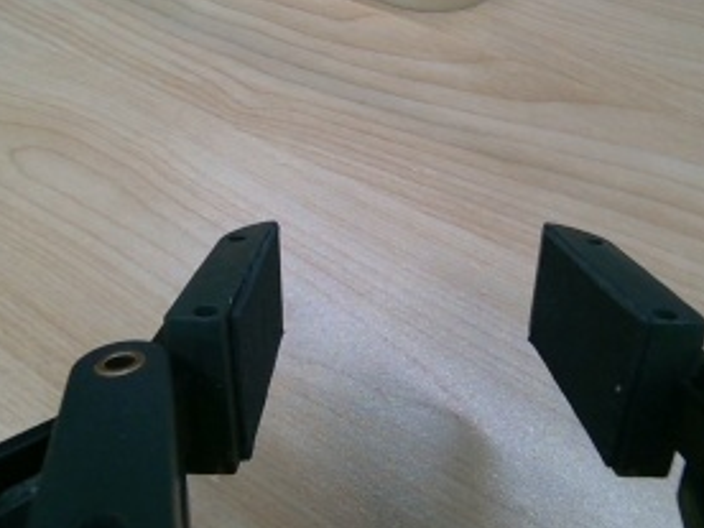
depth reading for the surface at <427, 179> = 6.5 inches
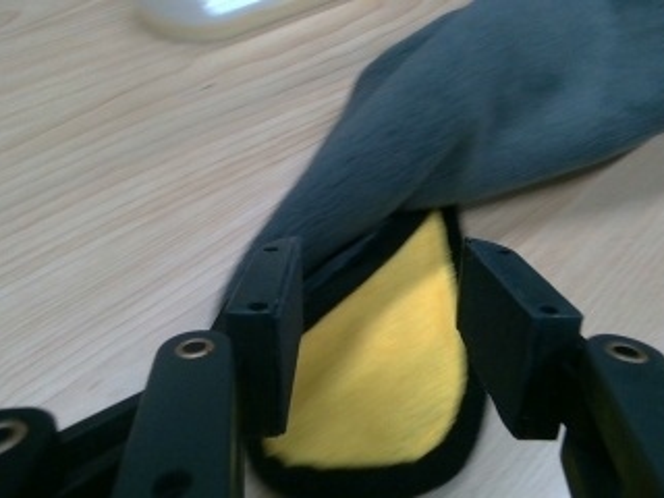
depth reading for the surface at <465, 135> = 6.2 inches
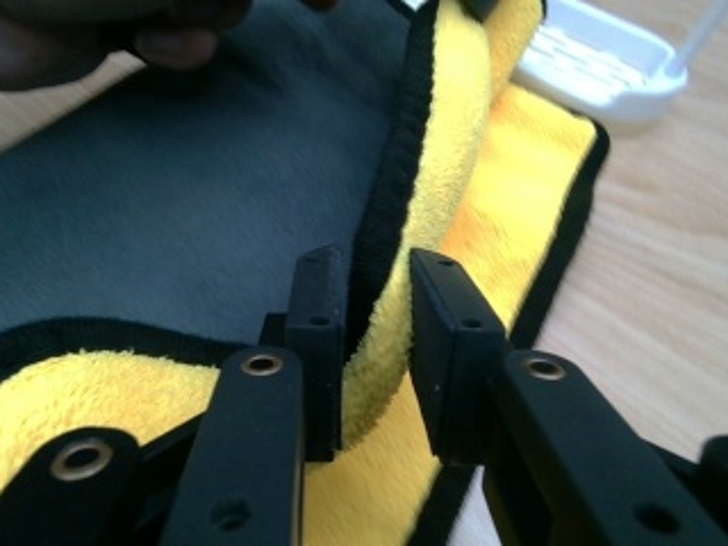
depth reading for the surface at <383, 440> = 5.6 inches
